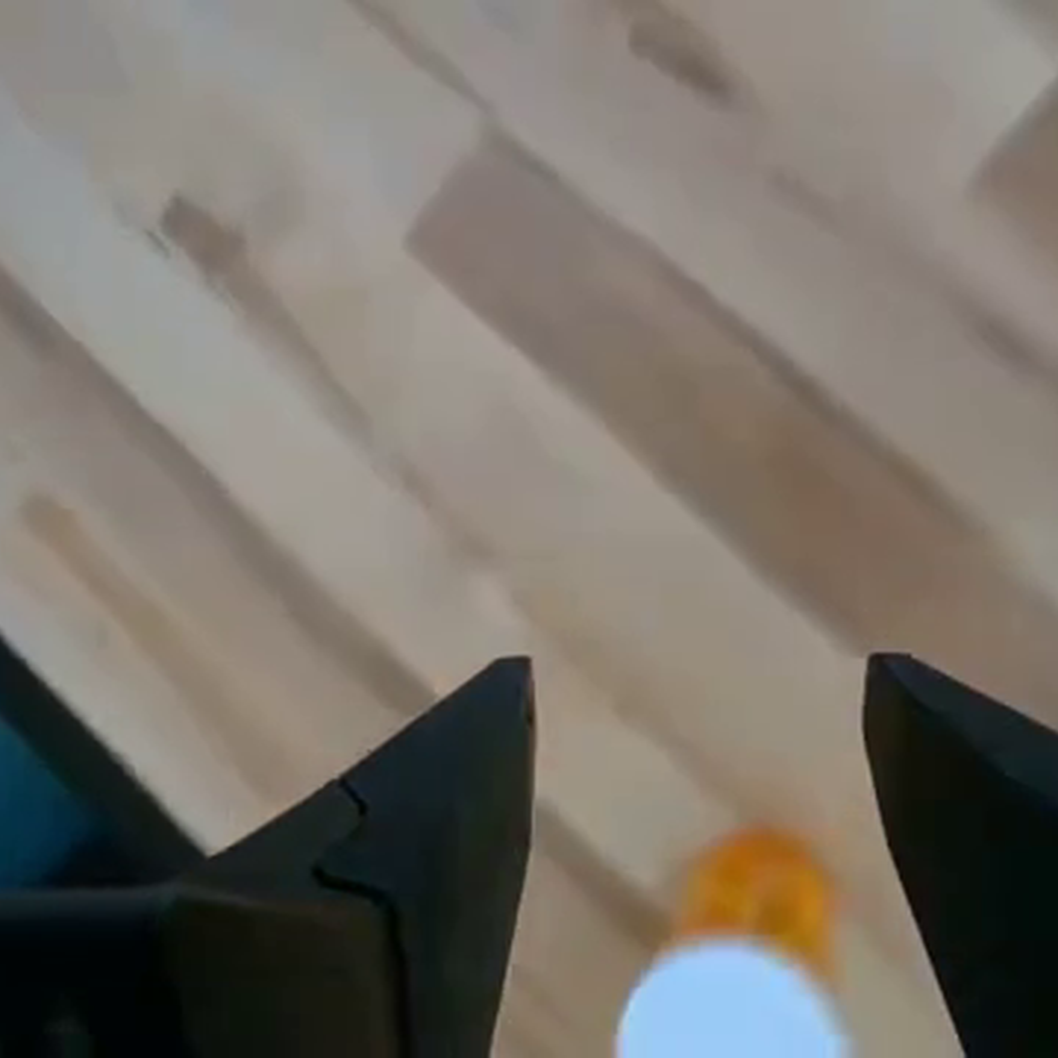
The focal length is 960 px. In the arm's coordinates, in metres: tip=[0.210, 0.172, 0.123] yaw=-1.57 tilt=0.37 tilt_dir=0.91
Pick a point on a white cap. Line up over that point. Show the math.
White cap: at (727, 1000)
Where the gripper would land: (829, 537)
Error right in the picture: about -0.012 m
Error up in the picture: about -0.089 m
Picture right, in the arm's axes = (cos(yaw), sin(yaw)) = (cos(-1.57), sin(-1.57)) = (0.001, -1.000)
Picture up, in the arm's axes = (-sin(yaw), cos(yaw)) = (1.000, 0.001)
Move = error right * picture right + error up * picture up = -0.012 * (0.001, -1.000) + (-0.089) * (1.000, 0.001) = (-0.089, 0.012) m
Target = tip + move = (0.210, 0.172) + (-0.089, 0.012) = (0.121, 0.184) m
Length of the move = sqrt((-0.089)^2 + 0.012^2) = 0.090 m
Lined up to begin with (within 0.02 m)? 0.090 >= 0.02, so no
